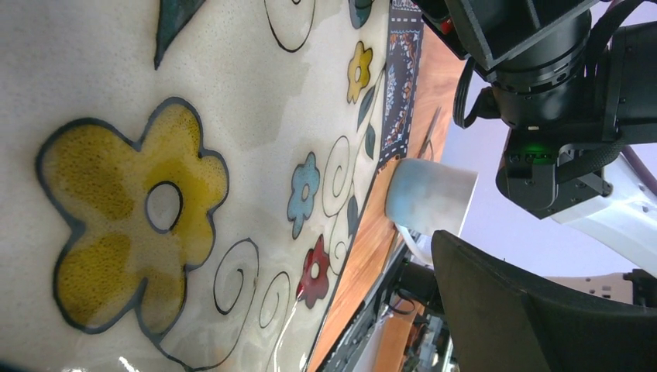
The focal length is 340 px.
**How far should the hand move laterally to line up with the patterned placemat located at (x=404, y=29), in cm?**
5.1 cm to the right.

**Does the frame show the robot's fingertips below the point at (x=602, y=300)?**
No.

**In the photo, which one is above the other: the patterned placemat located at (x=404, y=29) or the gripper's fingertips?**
The patterned placemat located at (x=404, y=29).

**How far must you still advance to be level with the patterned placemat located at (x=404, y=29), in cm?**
17.3 cm.

